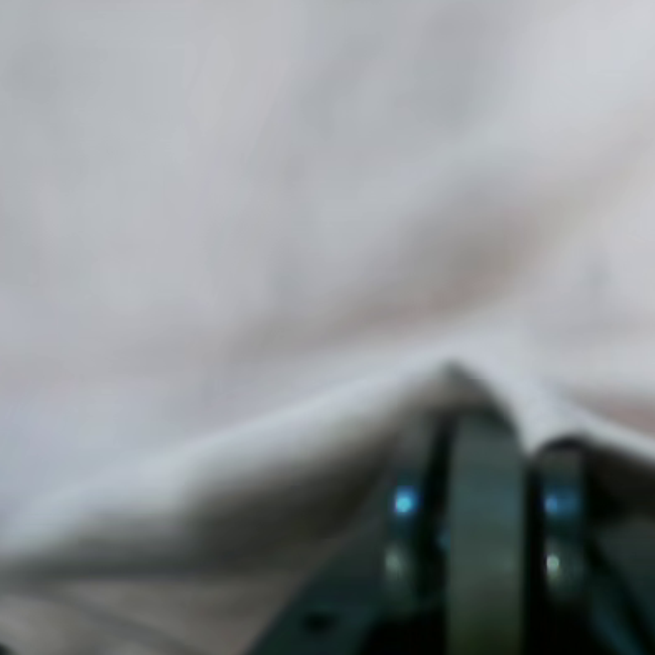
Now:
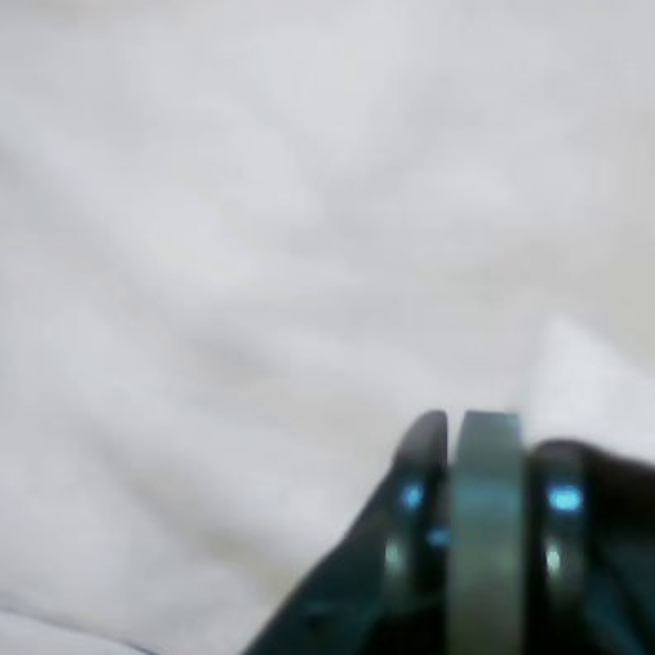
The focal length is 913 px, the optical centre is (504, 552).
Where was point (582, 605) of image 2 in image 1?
on the gripper
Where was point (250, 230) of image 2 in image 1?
out of view
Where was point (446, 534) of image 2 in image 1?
on the gripper
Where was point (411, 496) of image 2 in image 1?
on the gripper
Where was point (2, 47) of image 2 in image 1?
out of view
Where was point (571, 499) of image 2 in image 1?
on the gripper
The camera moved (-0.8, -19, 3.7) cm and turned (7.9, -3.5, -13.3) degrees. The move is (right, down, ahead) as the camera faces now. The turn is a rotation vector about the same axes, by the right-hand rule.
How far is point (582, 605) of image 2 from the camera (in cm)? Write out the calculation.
Same point in image 1: it moves with the camera, so can't triangulate
Depth ≈ 9.2 cm
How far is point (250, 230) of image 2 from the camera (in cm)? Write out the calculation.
Same point in image 1: out of view, so can't triangulate
Depth ≈ 20.5 cm
